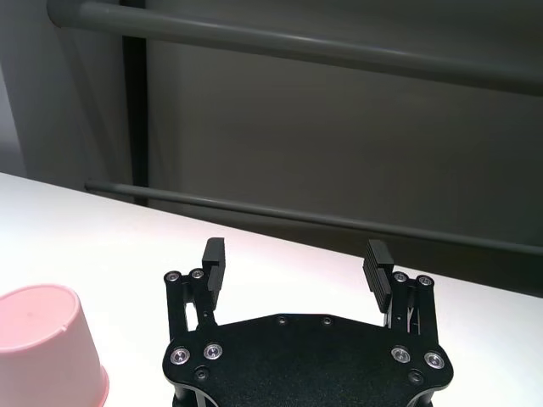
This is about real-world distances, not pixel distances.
Question: How far off is pixel (520, 360) from pixel (232, 315)? Answer in a sentence.
Answer: That's roughly 10.9 in.

Question: Of pixel (353, 333) and the cup at (46, 339), which lies nearer to the camera? Tell me briefly.
Answer: Should be pixel (353, 333).

Question: The cup at (46, 339) and pixel (478, 326): distance? Tell me briefly.
Answer: About 14.9 in, straight-line.

Question: distance from camera to pixel (478, 326)? Tell me briefly.
Answer: Around 13.6 in.

